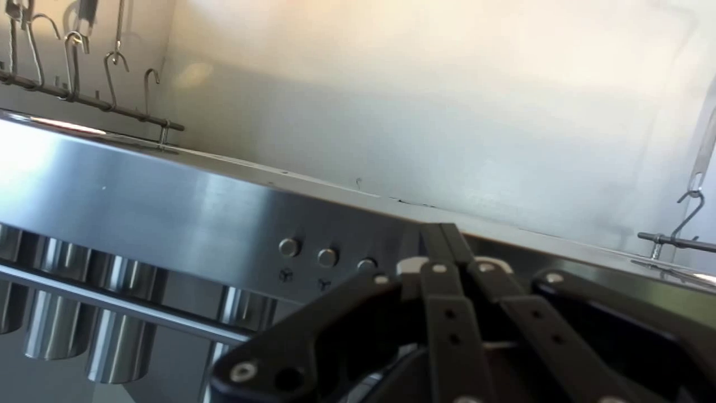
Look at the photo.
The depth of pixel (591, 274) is 17.1 centimeters.
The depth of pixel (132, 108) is 59.6 centimeters.
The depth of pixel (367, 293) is 11.2 centimeters.
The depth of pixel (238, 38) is 69.3 centimeters.
